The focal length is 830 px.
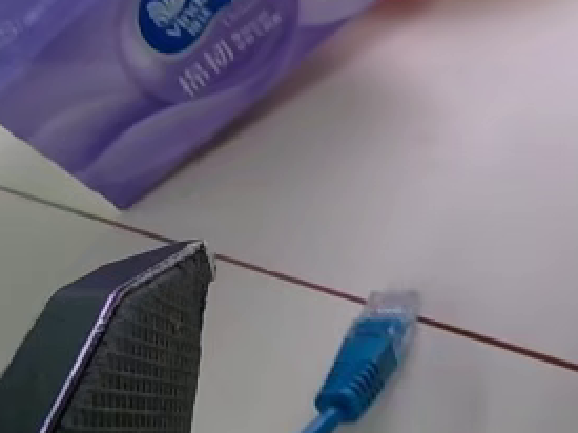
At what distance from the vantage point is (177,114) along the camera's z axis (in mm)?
278

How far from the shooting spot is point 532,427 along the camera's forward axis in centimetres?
17.3

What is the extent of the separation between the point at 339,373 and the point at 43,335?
4.84 inches

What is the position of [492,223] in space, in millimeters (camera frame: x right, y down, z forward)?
(54, 2, 216)

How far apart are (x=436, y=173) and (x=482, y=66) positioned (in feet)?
0.16

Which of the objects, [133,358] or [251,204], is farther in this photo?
[251,204]

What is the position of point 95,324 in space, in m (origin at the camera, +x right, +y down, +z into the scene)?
(-0.017, 0.010, 0.075)

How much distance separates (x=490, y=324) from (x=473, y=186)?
49mm

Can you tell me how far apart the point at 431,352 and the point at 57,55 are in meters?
0.14

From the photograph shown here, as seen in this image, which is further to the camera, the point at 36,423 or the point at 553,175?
the point at 553,175

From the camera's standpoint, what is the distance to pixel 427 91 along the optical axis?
0.27 m

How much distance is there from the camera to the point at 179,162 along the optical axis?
29.3 centimetres

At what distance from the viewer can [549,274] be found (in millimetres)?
198

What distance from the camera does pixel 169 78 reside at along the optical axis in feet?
0.89

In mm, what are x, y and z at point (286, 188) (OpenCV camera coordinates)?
(0, -9, 263)

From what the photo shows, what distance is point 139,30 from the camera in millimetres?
261

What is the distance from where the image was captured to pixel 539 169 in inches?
8.77

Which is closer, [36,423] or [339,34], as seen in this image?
[36,423]

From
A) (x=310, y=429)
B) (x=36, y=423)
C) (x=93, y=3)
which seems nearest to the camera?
(x=36, y=423)

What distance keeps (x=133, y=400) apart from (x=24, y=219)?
242 millimetres

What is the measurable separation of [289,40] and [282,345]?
11.0cm

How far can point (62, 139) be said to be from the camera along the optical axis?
0.885 ft

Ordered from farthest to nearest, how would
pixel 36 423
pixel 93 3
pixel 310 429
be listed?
pixel 93 3, pixel 310 429, pixel 36 423
